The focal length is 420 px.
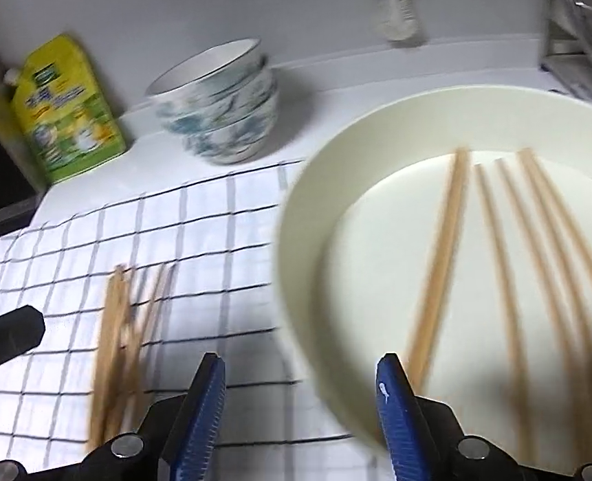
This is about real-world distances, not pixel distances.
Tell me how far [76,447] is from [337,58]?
0.466m

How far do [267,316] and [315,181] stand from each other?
9.9 centimetres

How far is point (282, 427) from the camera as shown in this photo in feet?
0.776

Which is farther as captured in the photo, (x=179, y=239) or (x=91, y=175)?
(x=91, y=175)

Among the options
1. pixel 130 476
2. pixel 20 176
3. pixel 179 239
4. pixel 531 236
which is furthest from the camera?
pixel 20 176

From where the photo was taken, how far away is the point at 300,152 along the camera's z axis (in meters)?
0.416

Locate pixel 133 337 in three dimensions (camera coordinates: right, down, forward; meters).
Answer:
(-0.126, 0.074, 0.304)

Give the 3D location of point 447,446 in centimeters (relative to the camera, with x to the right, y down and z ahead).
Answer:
(3.1, 4.2, 7.6)

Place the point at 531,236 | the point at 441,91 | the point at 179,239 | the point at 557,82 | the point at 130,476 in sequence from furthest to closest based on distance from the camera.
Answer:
the point at 557,82 → the point at 179,239 → the point at 441,91 → the point at 531,236 → the point at 130,476

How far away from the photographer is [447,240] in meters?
0.268

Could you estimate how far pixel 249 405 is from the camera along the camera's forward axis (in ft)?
0.822

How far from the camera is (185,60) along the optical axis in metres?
0.459

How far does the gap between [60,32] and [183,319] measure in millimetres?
389

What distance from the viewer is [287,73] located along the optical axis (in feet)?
1.542

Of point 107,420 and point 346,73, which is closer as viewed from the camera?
point 107,420

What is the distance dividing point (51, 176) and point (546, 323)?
22.88 inches

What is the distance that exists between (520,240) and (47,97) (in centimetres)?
53.9

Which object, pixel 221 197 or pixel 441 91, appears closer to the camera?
pixel 441 91

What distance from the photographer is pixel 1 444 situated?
0.260 metres

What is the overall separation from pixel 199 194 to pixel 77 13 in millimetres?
284

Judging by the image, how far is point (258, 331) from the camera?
28.6cm

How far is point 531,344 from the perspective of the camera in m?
0.208

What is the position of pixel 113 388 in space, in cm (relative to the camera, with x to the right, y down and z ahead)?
(-13.5, 10.7, 27.7)
